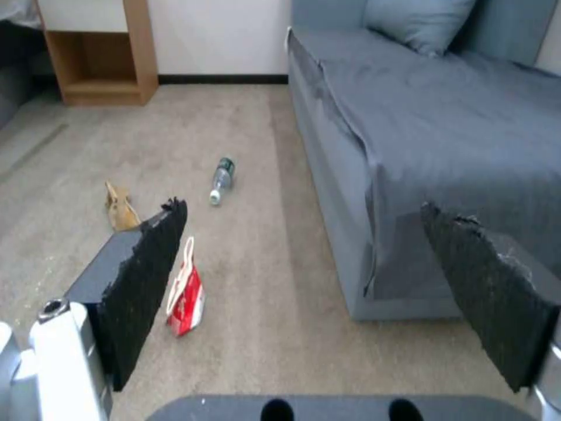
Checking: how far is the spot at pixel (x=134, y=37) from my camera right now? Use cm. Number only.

144

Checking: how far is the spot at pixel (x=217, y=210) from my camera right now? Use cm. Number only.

92

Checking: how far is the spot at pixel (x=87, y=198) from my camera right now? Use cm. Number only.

93

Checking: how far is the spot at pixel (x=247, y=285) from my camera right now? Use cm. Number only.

72

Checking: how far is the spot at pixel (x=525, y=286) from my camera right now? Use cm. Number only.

7

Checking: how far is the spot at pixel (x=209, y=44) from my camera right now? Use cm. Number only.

175

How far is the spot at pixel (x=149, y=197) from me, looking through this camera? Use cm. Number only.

95

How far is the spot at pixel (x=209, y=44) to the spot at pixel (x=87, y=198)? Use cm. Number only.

112

